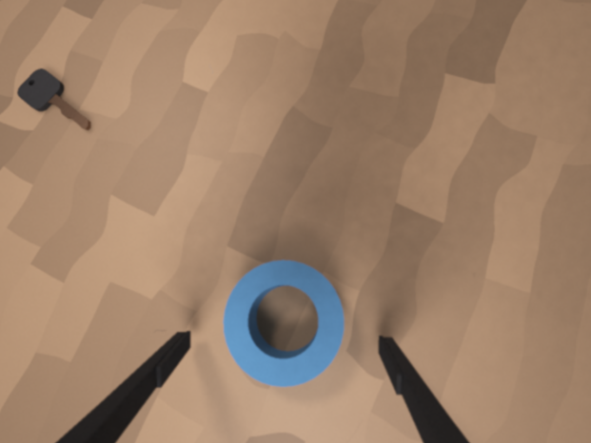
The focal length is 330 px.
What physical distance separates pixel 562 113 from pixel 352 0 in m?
0.136

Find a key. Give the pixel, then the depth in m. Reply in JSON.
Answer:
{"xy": [49, 94], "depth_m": 0.203}

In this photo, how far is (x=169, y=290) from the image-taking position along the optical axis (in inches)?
6.87

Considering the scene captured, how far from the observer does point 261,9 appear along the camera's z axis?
20.6 centimetres

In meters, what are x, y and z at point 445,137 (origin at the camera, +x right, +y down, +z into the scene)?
(0.082, -0.046, 0.178)

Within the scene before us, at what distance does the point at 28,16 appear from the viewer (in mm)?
221

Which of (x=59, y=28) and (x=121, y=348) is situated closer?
(x=121, y=348)

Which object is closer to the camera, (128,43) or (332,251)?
(332,251)

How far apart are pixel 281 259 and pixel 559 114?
0.550 ft

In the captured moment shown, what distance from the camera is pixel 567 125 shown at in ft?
0.568

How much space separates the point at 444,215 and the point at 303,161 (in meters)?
0.080

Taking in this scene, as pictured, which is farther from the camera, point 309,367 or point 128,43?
point 128,43

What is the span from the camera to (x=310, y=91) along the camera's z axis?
191mm

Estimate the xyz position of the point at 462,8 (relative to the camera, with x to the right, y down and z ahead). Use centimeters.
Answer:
(9.9, -12.6, 19.3)

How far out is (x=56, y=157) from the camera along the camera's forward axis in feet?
0.647

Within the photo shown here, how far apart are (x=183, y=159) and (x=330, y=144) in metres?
0.085

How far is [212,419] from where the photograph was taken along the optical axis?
0.160m

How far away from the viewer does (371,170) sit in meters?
0.178
